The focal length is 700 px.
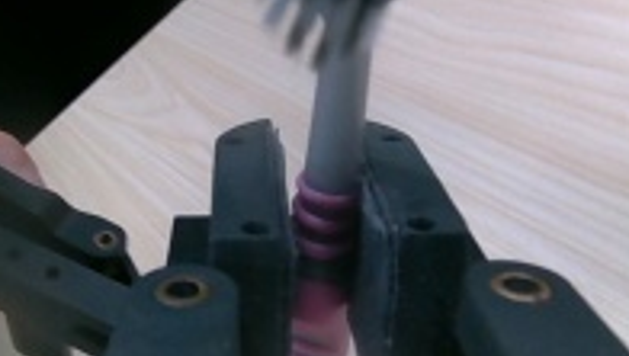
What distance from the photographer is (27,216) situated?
0.513 ft

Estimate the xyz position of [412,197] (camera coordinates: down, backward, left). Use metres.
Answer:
(0.002, -0.086, -0.011)

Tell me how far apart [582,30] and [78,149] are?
1.077 feet

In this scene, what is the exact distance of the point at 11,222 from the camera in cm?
15.8

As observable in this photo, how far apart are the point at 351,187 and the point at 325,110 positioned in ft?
0.037

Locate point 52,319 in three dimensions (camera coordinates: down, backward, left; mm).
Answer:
(32, -155, 59)

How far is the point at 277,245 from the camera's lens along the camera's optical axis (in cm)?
7.8

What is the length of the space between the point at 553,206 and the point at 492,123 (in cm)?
5.5

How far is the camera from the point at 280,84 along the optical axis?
16.10 inches

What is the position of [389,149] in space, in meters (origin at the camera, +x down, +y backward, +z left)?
(-0.004, -0.098, -0.010)

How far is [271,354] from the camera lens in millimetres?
82

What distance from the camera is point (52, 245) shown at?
0.515 feet

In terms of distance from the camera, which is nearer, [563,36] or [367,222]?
[367,222]

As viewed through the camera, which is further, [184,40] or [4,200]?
[184,40]

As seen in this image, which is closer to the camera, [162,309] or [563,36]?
[162,309]

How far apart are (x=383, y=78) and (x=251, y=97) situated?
0.284ft

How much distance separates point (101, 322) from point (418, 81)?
24.1 centimetres

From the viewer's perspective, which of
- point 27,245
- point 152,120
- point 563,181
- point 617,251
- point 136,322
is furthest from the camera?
point 152,120

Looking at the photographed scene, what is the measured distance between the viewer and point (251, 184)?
3.48 inches

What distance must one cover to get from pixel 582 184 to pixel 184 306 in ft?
0.771

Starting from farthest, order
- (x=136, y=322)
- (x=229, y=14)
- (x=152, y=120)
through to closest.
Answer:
(x=229, y=14) → (x=152, y=120) → (x=136, y=322)

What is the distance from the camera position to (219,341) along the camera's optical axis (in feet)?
0.210

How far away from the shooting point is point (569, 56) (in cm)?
31.9
